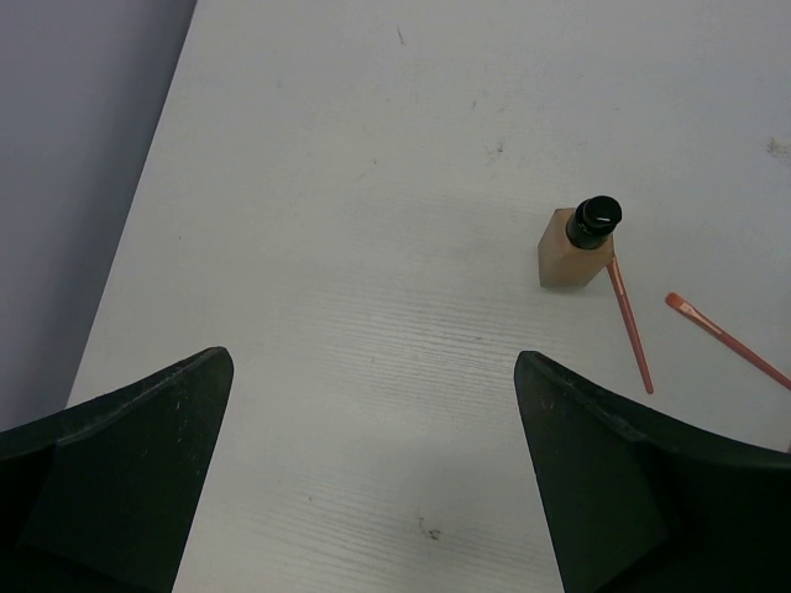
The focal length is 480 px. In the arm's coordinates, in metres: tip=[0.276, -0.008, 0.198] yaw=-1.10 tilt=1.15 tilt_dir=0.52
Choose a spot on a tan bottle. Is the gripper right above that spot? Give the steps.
Tan bottle: at (575, 247)
Going straight down, the gripper lands at: (411, 401)
Gap right in the image ≈ 0.096 m
Gap up in the image ≈ 0.079 m
Image right, in the arm's axes = (cos(yaw), sin(yaw)) = (cos(-1.10), sin(-1.10)) = (0.454, -0.891)
Image up, in the arm's axes = (-sin(yaw), cos(yaw)) = (0.891, 0.454)
Move = gap right * image right + gap up * image up = 0.096 * (0.454, -0.891) + 0.079 * (0.891, 0.454) = (0.114, -0.050) m
Target = tip + move = (0.276, -0.008) + (0.114, -0.050) = (0.390, -0.058) m
Length of the move = sqrt(0.114^2 + (-0.050)^2) = 0.124 m
Lined up (within 0.02 m)? 0.124 >= 0.02, so no
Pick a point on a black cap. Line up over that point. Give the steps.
Black cap: at (595, 221)
Going straight down, the gripper lands at: (411, 401)
Gap right in the image ≈ 0.100 m
Gap up in the image ≈ 0.082 m
Image right, in the arm's axes = (cos(yaw), sin(yaw)) = (cos(-1.10), sin(-1.10)) = (0.454, -0.891)
Image up, in the arm's axes = (-sin(yaw), cos(yaw)) = (0.891, 0.454)
Move = gap right * image right + gap up * image up = 0.100 * (0.454, -0.891) + 0.082 * (0.891, 0.454) = (0.118, -0.052) m
Target = tip + move = (0.276, -0.008) + (0.118, -0.052) = (0.394, -0.060) m
Length of the move = sqrt(0.118^2 + (-0.052)^2) = 0.129 m
Lined up already (within 0.02 m)? 0.129 >= 0.02, so no
